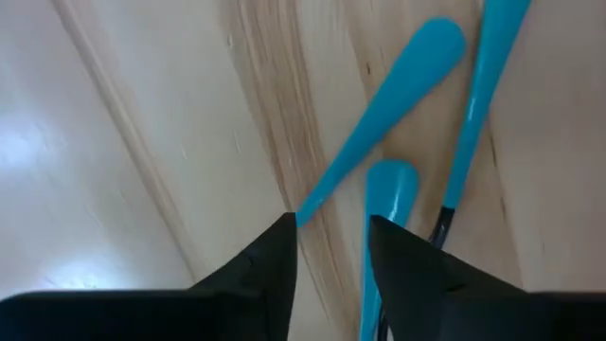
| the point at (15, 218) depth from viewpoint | 146 mm |
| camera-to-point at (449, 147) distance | 116 mm |
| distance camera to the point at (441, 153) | 117 mm |
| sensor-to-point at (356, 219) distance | 129 mm |
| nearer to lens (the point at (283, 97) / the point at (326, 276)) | The point at (283, 97) |
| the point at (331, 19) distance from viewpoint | 107 mm |
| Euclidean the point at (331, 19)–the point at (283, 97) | 32 mm |
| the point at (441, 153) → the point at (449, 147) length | 4 mm |
